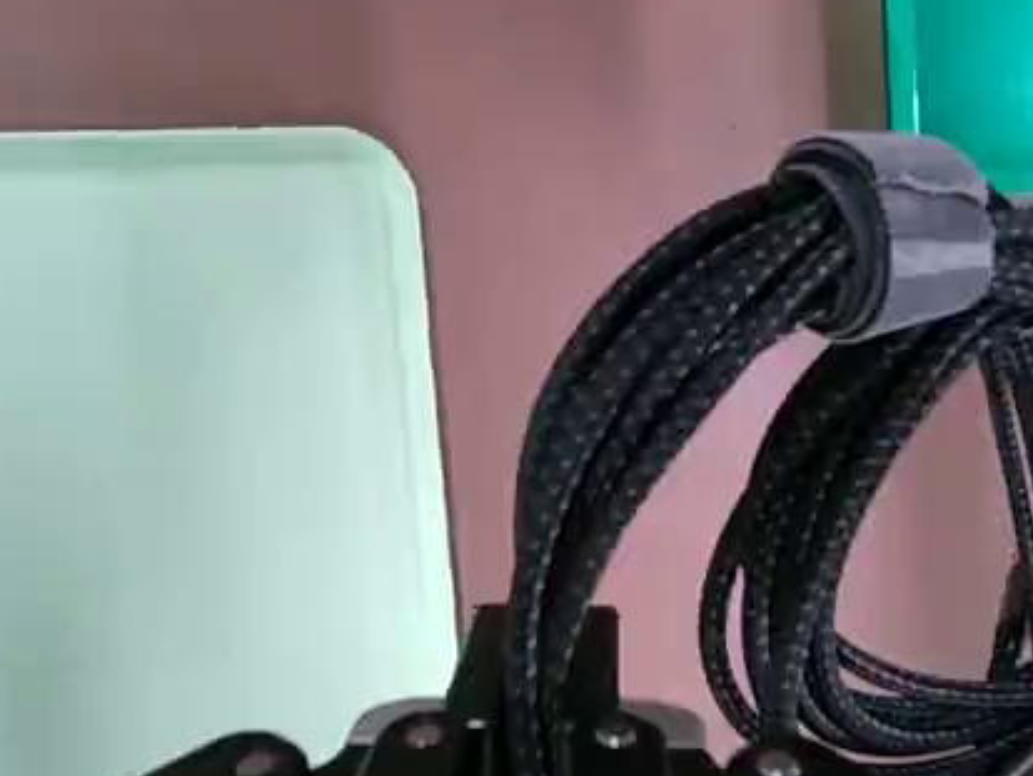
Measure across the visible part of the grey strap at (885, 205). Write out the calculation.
Real size ≈ 2.7 cm
Edges: (868, 133), (915, 324)
Apparent size = √((915 - 868)² + (324 - 133)²) = 197 px
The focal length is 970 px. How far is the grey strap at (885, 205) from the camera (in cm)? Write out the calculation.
Depth = focal length × real size / apparent size = 970 × 2.7 / 197 = 13.3 cm
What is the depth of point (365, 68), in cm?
39.3
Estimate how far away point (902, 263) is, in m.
0.128
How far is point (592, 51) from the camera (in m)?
0.432
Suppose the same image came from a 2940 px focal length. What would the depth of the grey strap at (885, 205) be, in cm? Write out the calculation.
Depth = focal length × real size / apparent size = 2940 × 2.7 / 197 = 40.3 cm
